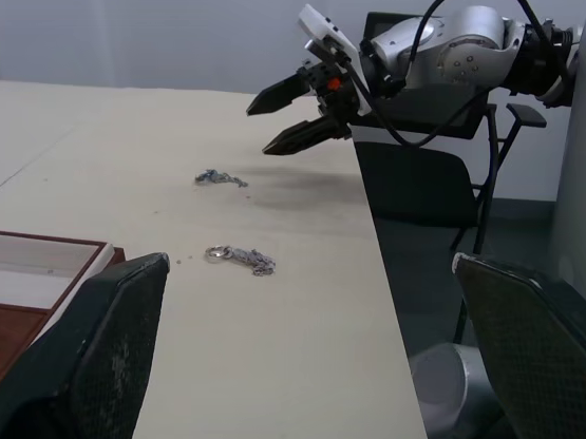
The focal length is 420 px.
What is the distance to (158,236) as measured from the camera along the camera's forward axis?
37.4 centimetres

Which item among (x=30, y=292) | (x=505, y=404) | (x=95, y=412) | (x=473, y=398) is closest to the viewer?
(x=95, y=412)

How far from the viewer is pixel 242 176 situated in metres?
0.480

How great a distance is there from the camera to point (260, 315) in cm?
30.2

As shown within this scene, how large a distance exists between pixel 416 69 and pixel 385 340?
0.876 ft

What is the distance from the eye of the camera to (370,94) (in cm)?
40.0

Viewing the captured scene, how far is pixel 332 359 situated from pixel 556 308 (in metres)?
0.218

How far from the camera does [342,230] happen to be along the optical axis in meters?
0.396

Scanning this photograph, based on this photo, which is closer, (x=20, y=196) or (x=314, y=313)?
(x=314, y=313)

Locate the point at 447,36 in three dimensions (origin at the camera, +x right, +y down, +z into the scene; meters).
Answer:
(0.142, -0.170, 0.393)

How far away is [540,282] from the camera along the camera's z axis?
76 millimetres

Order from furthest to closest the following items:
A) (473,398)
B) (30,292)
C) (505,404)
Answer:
(473,398), (30,292), (505,404)

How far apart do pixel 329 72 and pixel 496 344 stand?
35.6 centimetres

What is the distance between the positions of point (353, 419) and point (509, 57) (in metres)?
0.339

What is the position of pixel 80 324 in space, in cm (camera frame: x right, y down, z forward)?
(-3.3, 1.6, 6.3)

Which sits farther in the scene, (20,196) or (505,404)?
(20,196)

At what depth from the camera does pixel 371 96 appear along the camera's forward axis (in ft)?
1.320

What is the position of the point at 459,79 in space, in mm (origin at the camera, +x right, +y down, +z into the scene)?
(160, -135, 410)

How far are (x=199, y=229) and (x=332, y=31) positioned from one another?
21.6cm

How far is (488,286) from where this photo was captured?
88 millimetres

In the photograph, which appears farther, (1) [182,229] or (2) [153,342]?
(1) [182,229]

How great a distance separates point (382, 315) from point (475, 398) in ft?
0.521

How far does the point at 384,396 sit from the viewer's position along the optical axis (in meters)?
0.253
